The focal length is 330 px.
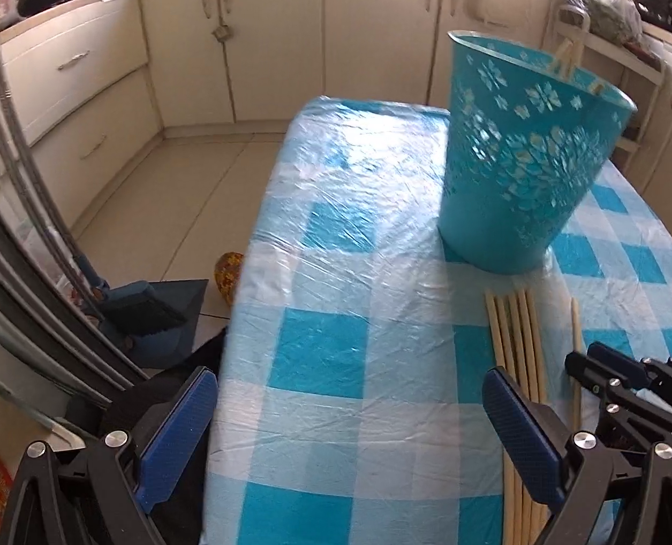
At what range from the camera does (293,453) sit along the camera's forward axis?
0.502ft

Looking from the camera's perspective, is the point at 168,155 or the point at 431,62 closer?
the point at 431,62

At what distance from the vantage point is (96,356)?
0.306 meters

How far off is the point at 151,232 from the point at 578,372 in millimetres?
1053

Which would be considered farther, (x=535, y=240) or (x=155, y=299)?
(x=155, y=299)

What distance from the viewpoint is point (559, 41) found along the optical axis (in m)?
0.651

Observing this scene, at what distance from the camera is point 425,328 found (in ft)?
0.673

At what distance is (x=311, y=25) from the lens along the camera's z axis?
0.859 metres

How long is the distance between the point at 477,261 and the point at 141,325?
55.5 centimetres

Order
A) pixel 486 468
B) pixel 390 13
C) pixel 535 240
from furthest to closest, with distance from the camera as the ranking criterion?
pixel 390 13, pixel 535 240, pixel 486 468

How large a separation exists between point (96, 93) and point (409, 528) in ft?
4.215

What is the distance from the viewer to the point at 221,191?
39.79 inches

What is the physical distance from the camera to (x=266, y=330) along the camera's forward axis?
20.3 cm

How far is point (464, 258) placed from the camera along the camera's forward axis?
0.243 meters

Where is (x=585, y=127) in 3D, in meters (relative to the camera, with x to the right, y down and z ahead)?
(0.131, -0.078, 0.125)

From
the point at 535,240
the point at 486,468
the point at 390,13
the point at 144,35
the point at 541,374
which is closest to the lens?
the point at 486,468

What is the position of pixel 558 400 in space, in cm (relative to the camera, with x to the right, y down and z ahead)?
(14.2, 8.2, 16.5)

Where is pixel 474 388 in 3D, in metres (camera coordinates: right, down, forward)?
(0.083, 0.070, 0.176)

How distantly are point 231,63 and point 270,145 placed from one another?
0.365 metres

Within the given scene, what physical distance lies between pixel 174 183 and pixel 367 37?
0.831 meters

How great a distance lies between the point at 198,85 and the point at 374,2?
72.3 cm

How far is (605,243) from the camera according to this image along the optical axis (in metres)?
0.259

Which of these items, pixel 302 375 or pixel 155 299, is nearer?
pixel 302 375
